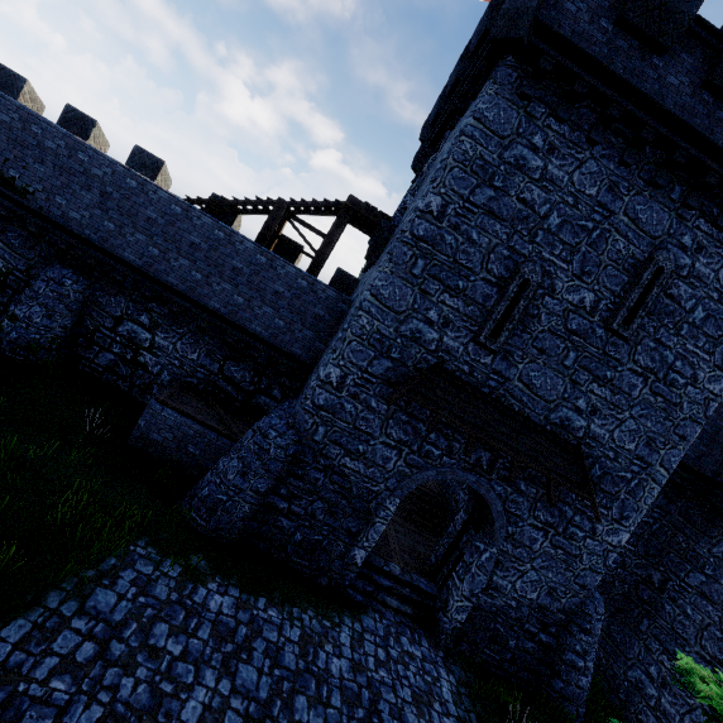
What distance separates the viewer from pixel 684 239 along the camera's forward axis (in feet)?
34.5

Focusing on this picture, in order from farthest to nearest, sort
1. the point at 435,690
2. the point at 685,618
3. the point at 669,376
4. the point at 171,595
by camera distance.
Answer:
the point at 685,618 > the point at 669,376 > the point at 435,690 > the point at 171,595

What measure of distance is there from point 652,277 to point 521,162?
14.8 feet

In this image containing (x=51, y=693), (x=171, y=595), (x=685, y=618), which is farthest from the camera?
(x=685, y=618)

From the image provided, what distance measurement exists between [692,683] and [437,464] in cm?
642

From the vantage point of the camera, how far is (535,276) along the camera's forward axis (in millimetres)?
10240

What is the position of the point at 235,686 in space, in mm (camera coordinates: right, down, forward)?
(-2102, 5383, 6886)

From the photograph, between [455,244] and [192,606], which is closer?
[192,606]

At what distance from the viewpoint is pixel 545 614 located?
1187cm

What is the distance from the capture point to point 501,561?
11.5 metres

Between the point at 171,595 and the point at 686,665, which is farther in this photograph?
the point at 171,595

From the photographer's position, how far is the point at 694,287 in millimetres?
10738

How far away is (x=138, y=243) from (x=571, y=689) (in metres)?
18.0

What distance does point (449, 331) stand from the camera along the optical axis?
1042 cm

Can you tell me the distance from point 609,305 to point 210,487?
11.2 metres

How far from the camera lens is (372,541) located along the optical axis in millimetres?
10920

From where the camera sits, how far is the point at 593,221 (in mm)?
10273

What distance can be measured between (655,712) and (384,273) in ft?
51.3

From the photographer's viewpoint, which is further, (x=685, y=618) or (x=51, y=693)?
(x=685, y=618)

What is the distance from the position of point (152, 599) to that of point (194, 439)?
4835 millimetres

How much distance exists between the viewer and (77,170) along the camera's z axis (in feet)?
39.0

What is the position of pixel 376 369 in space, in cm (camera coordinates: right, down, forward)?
(35, 19, 1043)

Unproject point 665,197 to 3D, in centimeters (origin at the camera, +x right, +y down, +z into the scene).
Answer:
(768, -417, 1032)
